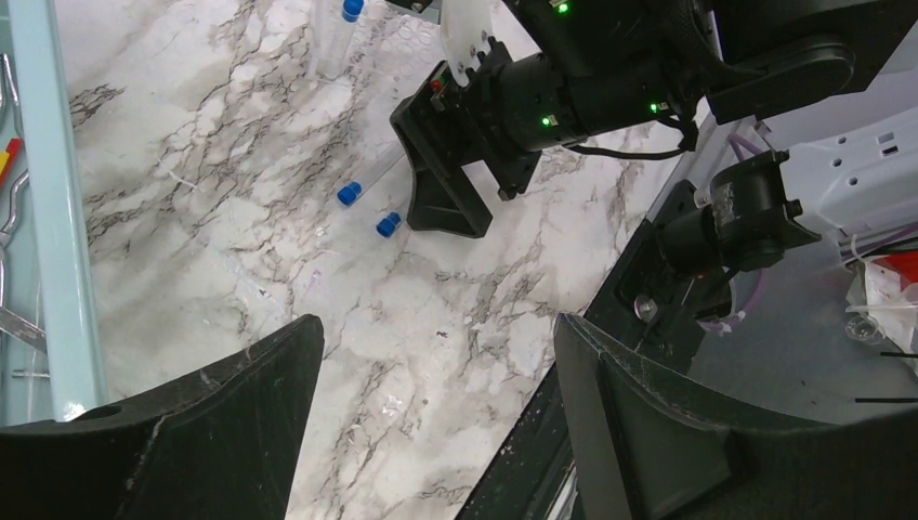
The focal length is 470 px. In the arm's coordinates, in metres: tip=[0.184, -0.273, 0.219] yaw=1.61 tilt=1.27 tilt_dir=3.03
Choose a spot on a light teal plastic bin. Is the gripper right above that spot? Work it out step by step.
Light teal plastic bin: at (54, 216)
Where the gripper would land: (325, 389)
Offset right in the picture ~ -0.123 m
Offset up in the picture ~ 0.039 m
Picture right, in the arm's axes = (cos(yaw), sin(yaw)) = (cos(1.61), sin(1.61)) = (-0.039, 0.999)
Picture up, in the arm's axes = (-sin(yaw), cos(yaw)) = (-0.999, -0.039)
Move = offset right * picture right + offset up * picture up = -0.123 * (-0.039, 0.999) + 0.039 * (-0.999, -0.039) = (-0.034, -0.124) m
Target = tip + move = (0.184, -0.273) + (-0.034, -0.124) = (0.150, -0.397) m
Distance to move = sqrt((-0.034)**2 + (-0.124)**2) = 0.129 m
Lined up (within 0.02 m)? 0.129 >= 0.02, so no
